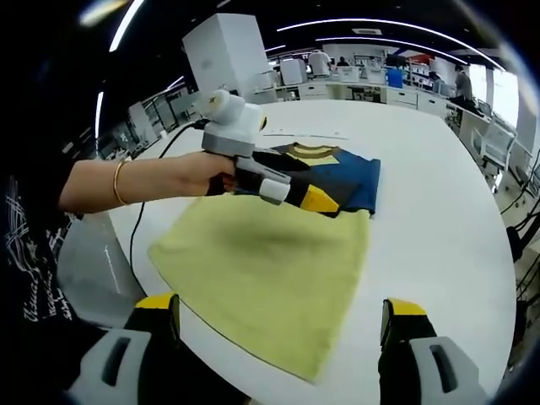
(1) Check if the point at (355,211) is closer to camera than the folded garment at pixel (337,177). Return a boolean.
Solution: true
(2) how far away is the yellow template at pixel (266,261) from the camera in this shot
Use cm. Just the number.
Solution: 23.3
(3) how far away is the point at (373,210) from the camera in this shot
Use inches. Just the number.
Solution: 9.4
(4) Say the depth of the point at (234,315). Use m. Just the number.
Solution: 0.187
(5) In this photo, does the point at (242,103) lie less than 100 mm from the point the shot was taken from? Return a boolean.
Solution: false
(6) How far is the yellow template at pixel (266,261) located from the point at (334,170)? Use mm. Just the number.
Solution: 226
